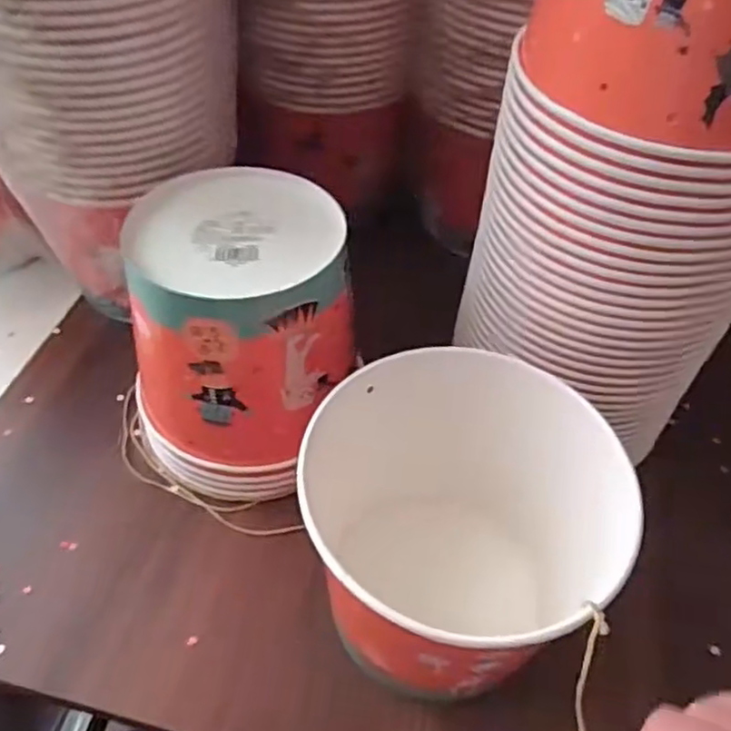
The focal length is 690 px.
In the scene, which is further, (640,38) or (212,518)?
(212,518)

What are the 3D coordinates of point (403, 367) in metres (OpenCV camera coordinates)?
(0.021, 0.001, 0.380)

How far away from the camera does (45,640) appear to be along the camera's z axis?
1.293 ft

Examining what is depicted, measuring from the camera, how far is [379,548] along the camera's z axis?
1.367 feet

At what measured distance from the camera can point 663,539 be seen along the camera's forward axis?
468 mm

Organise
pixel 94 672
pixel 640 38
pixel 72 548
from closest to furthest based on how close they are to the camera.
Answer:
pixel 640 38, pixel 94 672, pixel 72 548

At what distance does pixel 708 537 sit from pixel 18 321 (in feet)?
2.042

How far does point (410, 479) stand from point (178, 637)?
16.8 cm

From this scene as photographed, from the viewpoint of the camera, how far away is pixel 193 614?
41.5cm

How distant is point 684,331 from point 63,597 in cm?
41.2

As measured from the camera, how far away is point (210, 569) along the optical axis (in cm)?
43.4

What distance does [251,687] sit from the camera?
0.392m

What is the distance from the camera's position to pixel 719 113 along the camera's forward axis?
291 mm

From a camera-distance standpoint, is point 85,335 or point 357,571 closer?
point 357,571

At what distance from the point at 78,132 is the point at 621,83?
0.324 meters

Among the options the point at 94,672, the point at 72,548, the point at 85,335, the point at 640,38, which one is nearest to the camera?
the point at 640,38

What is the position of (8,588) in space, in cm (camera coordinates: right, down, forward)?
(-21.9, 13.8, 41.5)

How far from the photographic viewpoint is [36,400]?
1.724ft

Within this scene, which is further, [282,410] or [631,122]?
[282,410]

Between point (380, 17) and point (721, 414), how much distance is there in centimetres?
40.7

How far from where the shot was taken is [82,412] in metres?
0.514

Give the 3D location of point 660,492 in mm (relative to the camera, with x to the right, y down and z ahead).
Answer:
(208, 90, 487)

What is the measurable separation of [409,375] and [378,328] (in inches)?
14.37
